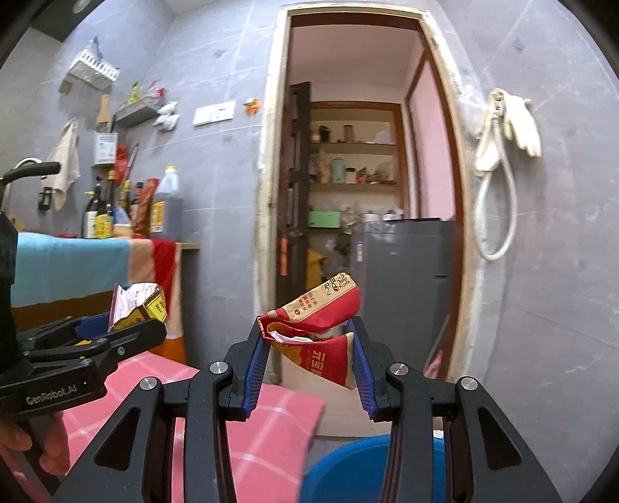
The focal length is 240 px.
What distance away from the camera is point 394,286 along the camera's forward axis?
106.4 cm

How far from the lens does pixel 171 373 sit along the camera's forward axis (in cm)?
35.9

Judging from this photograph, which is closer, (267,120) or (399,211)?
(267,120)

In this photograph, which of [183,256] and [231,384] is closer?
[231,384]

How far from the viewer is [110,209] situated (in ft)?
2.053

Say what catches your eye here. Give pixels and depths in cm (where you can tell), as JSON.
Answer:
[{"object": "blue bin", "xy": [371, 464]}, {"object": "crumpled red wrapper", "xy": [318, 330], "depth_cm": 10.3}]

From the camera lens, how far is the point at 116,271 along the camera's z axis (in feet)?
1.372

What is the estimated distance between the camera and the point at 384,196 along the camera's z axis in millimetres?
2006

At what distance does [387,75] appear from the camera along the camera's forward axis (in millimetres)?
1684

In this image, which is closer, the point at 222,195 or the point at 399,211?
the point at 222,195

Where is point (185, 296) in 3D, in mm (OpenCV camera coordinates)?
(-452, 162, 787)

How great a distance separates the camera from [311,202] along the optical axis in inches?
80.84

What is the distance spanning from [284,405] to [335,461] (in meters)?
0.135

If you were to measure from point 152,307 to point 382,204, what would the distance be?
2.058 metres

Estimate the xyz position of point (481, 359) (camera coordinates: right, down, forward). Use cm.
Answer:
(63.1, 38.7, 64.6)

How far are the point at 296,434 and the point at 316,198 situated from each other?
76.11 inches

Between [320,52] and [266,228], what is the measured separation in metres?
1.689

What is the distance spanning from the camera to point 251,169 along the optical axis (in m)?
0.757
